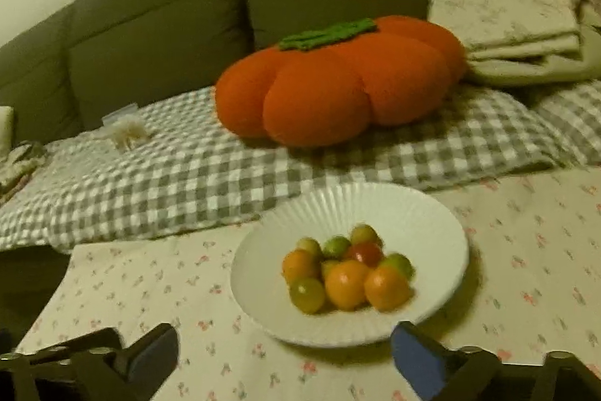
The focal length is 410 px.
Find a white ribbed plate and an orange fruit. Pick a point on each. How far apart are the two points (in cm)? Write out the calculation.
White ribbed plate: pixel (412, 223), depth ≈ 38.6 cm
Orange fruit: pixel (345, 283), depth ≈ 32.7 cm
Offset in the image plane ≈ 8.9 cm
Depth offset = 38.6 − 32.7 = 5.9 cm
Distance = √(offset in the image plane² + depth offset²) = √(8.9² + 5.9²) = 10.7 cm
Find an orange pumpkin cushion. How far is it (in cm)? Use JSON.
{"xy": [314, 89], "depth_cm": 45.1}
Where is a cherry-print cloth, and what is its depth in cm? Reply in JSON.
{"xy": [590, 263], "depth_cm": 30.1}
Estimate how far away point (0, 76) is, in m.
1.104
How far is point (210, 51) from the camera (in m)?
0.938
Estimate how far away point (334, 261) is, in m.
0.367
